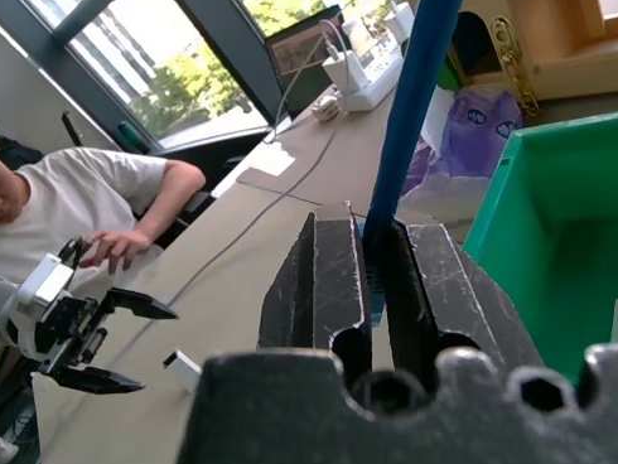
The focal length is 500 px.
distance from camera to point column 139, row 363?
Estimated at 0.590 m.
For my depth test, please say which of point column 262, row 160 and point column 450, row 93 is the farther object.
Point column 262, row 160 is deeper.
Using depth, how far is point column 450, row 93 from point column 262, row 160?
Best guess: 0.478 m.
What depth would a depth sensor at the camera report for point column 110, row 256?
It's about 0.925 m away.
